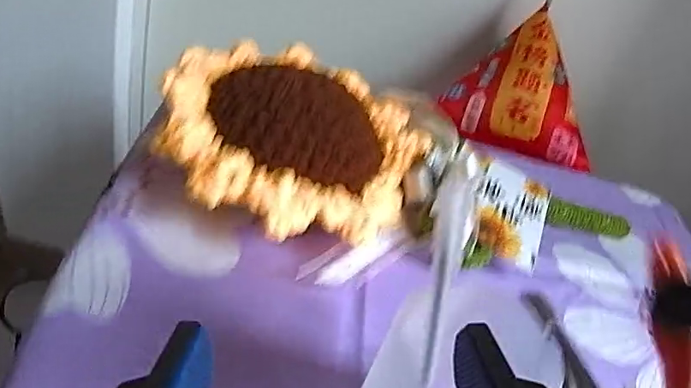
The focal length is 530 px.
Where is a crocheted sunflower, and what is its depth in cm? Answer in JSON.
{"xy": [282, 138], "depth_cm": 34.2}
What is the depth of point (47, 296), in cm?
27.4
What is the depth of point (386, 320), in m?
0.326
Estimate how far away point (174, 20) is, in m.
0.652
